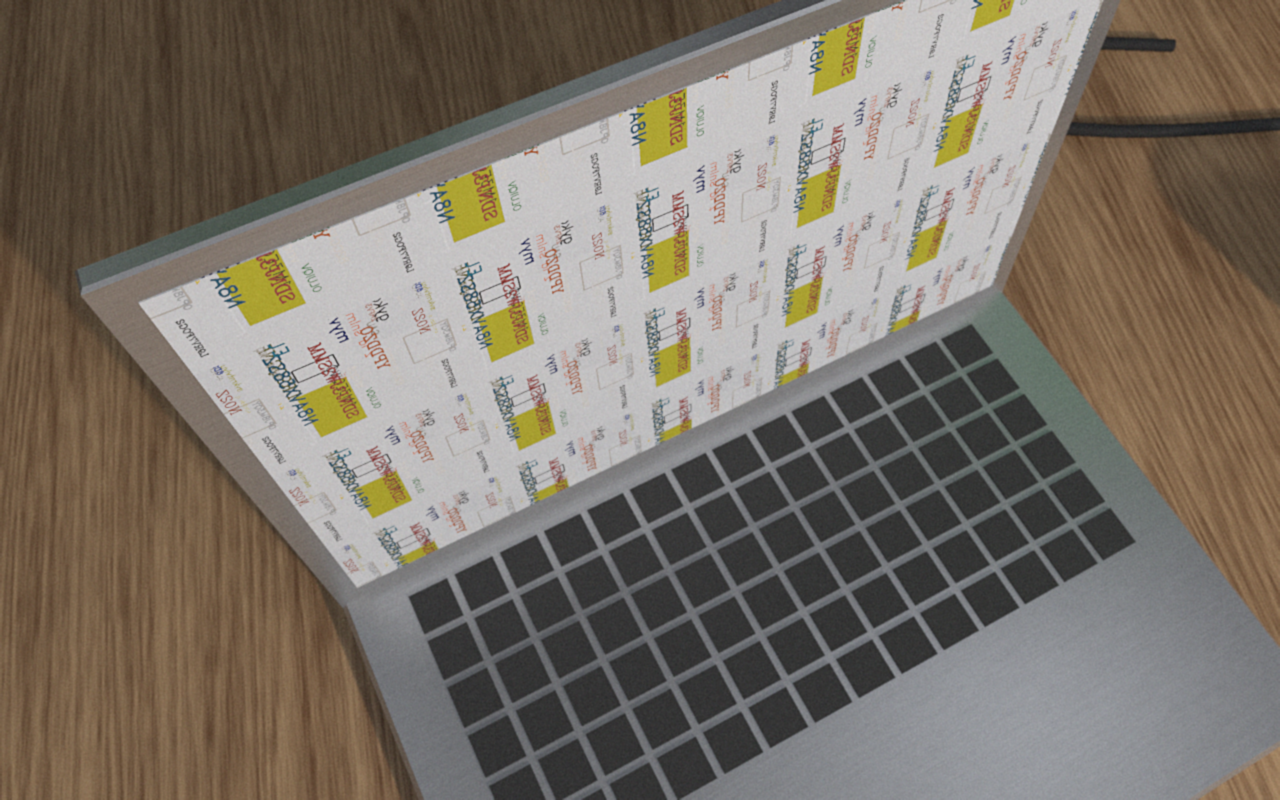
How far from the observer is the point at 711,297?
1.105ft

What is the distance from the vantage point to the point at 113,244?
45.9 cm

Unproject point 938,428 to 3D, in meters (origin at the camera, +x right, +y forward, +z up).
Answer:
(0.124, 0.412, -0.012)

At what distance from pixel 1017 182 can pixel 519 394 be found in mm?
206

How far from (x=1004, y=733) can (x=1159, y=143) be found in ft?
1.014

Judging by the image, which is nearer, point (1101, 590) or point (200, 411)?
point (200, 411)

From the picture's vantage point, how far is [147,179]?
0.475 m

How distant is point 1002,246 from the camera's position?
1.345 feet

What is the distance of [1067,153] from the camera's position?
19.31 inches

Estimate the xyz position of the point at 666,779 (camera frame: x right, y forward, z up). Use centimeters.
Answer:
(0.9, 35.3, -13.5)

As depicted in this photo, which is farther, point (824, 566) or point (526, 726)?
point (824, 566)

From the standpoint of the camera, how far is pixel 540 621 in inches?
14.77

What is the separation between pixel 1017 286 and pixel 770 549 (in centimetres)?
17.9

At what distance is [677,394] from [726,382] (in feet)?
0.075

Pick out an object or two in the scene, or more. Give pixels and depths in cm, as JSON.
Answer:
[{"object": "laptop", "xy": [717, 432], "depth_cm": 41.1}]

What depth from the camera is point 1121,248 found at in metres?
0.467

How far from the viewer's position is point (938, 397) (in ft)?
1.371

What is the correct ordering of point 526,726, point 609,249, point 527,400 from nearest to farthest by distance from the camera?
1. point 609,249
2. point 527,400
3. point 526,726
